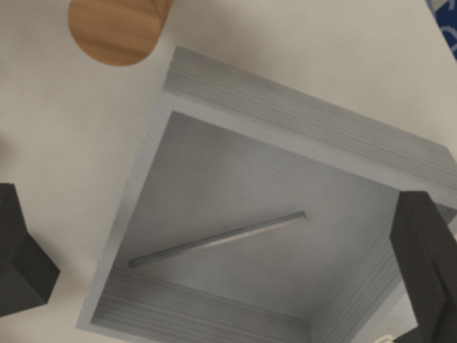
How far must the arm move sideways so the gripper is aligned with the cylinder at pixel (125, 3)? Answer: 1.9 cm left.
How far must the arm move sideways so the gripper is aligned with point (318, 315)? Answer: 4.7 cm right.
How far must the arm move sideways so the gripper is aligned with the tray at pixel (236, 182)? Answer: 0.7 cm right.
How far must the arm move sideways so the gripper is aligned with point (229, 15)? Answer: 0.5 cm right.
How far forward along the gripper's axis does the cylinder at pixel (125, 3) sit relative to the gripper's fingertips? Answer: Approximately 1.2 cm.
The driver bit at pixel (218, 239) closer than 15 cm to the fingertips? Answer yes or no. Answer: Yes.
